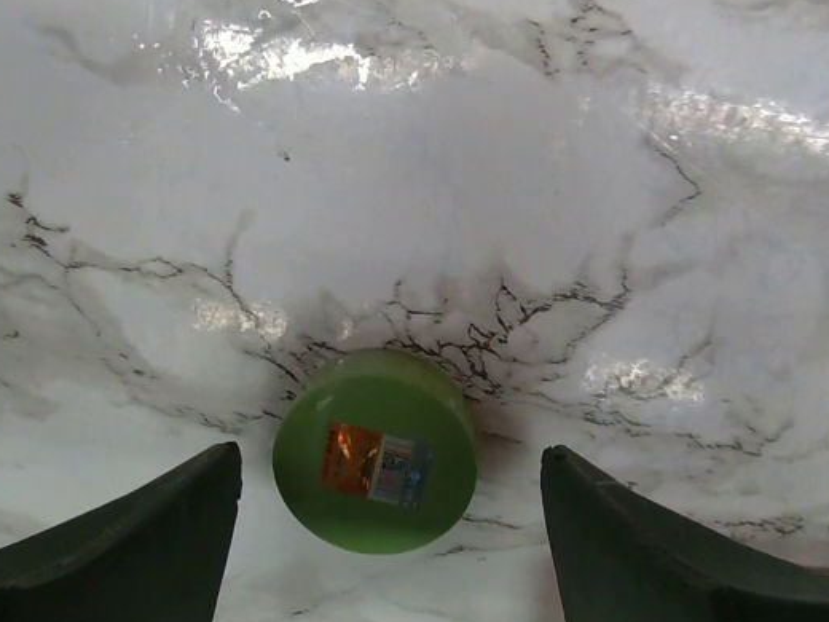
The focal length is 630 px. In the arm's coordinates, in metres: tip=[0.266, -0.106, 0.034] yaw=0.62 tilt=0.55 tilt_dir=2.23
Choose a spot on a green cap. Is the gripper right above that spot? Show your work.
Green cap: pixel (375, 410)
Spot straight below the gripper: (388, 461)
Gap right in the image ≈ -0.003 m
Gap up in the image ≈ 0.013 m
Image right, in the arm's axes = (cos(yaw), sin(yaw)) = (cos(0.62), sin(0.62)) = (0.814, 0.581)
Image up, in the arm's axes = (-sin(yaw), cos(yaw)) = (-0.581, 0.814)
Move = gap right × image right + gap up × image up = -0.003 × (0.814, 0.581) + 0.013 × (-0.581, 0.814) = (-0.010, 0.009) m
Target = tip + move = (0.266, -0.106) + (-0.010, 0.009) = (0.256, -0.097) m
Distance to move = √((-0.010)² + 0.009²) = 0.013 m
Lined up (within 0.02 m)? 0.013 < 0.02, so yes
